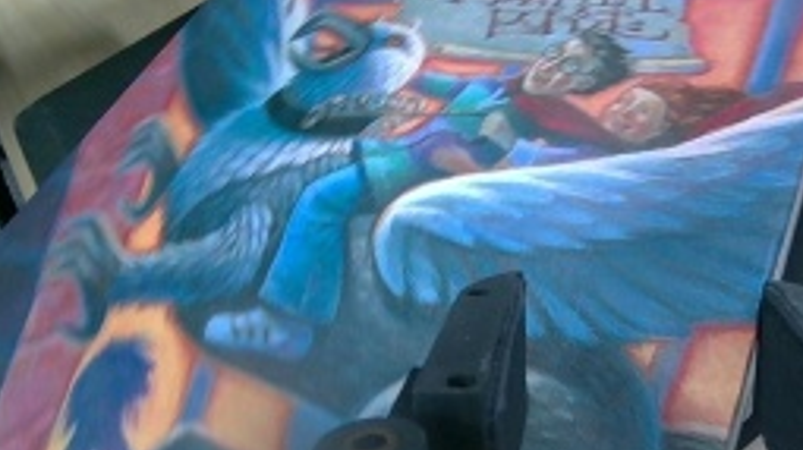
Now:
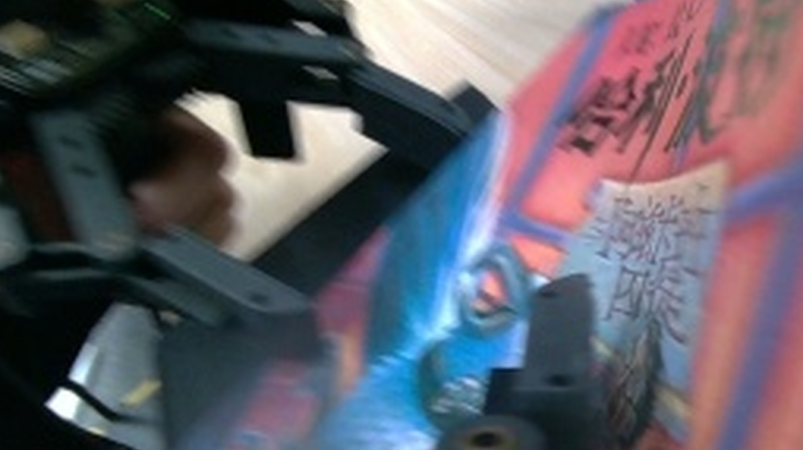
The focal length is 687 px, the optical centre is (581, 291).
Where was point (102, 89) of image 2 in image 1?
out of view
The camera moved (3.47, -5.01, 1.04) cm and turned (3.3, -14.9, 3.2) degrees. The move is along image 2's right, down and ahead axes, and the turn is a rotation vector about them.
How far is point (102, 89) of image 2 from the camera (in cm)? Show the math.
Match in image 1: out of view, so can't triangulate
Depth by eye ≈ 17.9 cm
